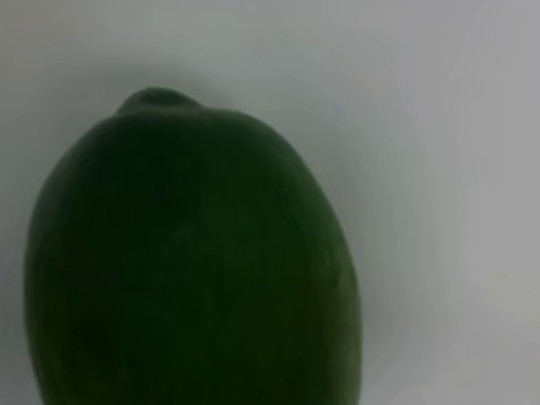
In the actual world, point x=11, y=192 is how far from point x=144, y=38, in cm?

4.7

Are the camera and point x=424, y=117 separated by more than 10 centimeters? True or false?

True

Depth of point x=144, y=38 from the viewer, in cm?

18.2

